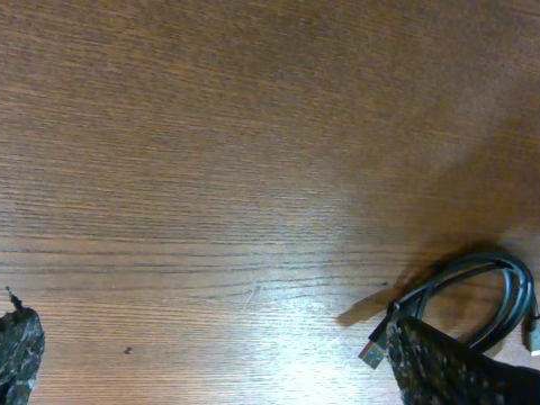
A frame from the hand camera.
Operator: Are my fingertips within 10 centimetres of the coil at (482, 295)? Write 1 for yes and 0 for no.
Robot: 0
